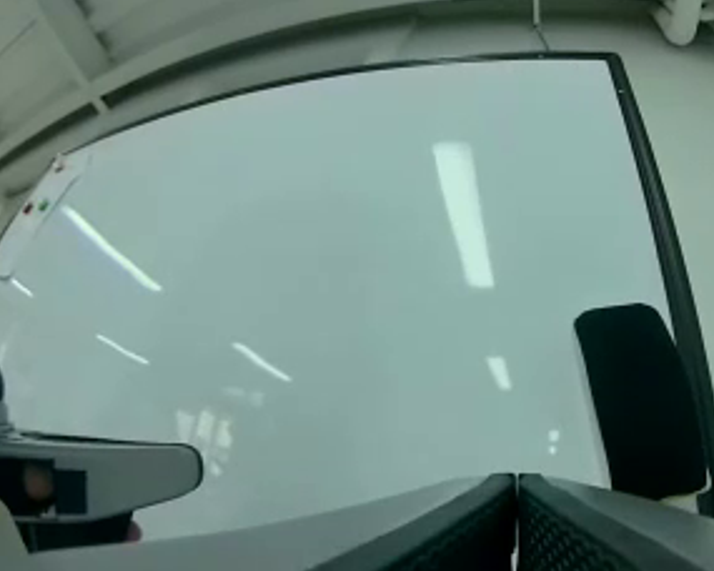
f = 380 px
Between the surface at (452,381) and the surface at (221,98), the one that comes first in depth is the surface at (452,381).
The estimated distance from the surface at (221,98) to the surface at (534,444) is 678 millimeters.
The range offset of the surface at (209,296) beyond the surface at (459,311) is 114 millimeters.
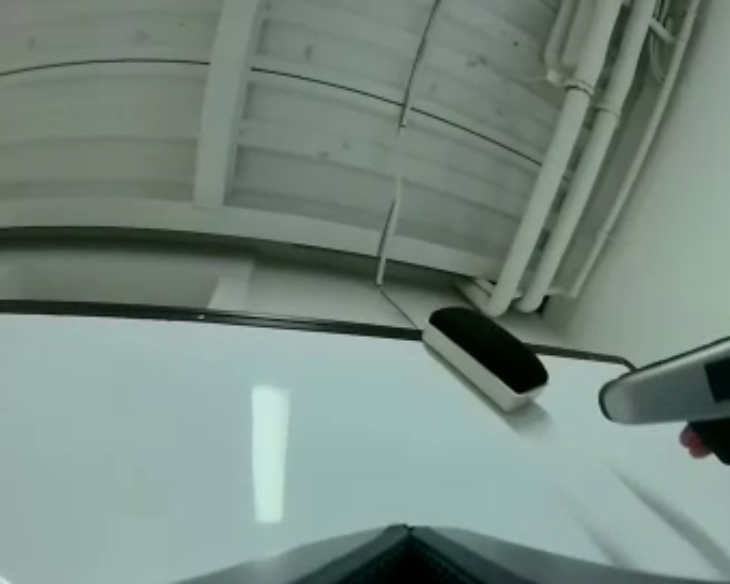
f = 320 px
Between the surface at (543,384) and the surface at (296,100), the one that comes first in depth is the surface at (543,384).
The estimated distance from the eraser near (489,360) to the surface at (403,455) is 125 millimeters.
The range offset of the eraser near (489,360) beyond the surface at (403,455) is 84 millimeters.
